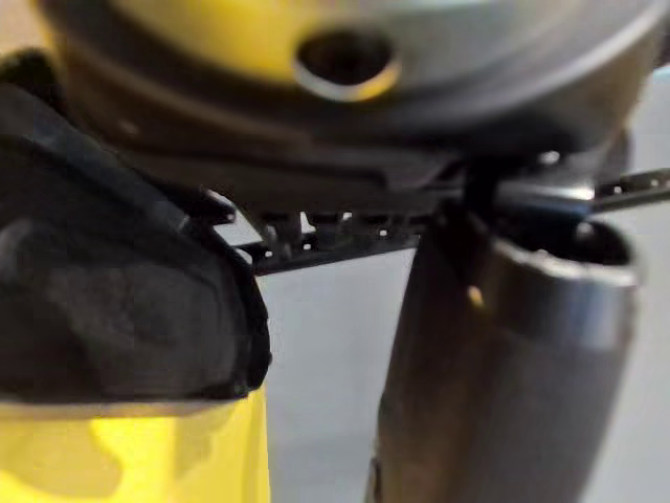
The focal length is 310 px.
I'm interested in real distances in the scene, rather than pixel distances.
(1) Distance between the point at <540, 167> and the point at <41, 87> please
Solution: I'd say 0.173 m.
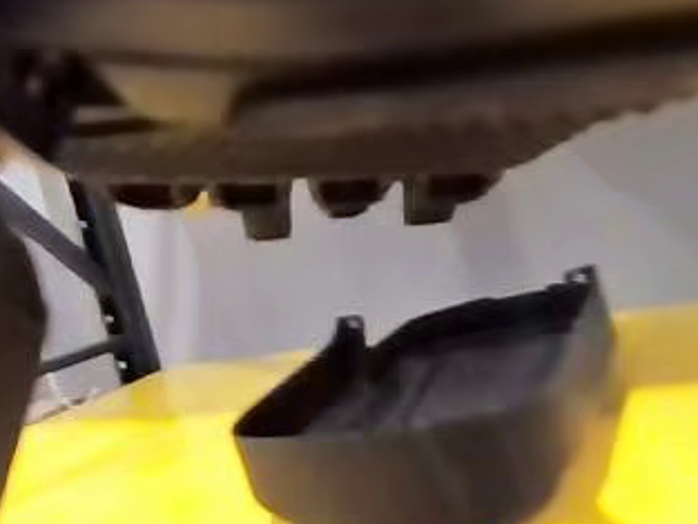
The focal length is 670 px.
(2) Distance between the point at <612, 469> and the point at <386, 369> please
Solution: I'd say 0.113 m.
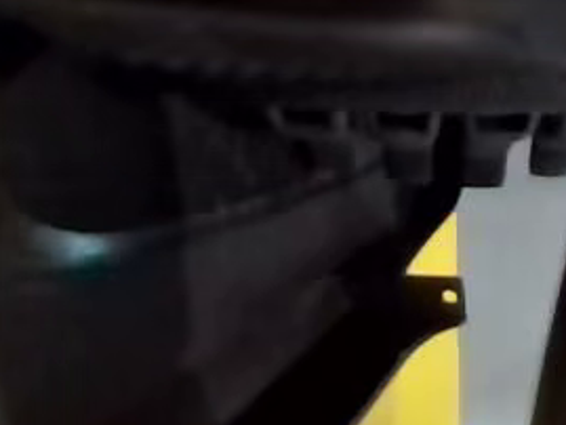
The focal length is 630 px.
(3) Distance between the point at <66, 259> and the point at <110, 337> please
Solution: I'd say 0.015 m.
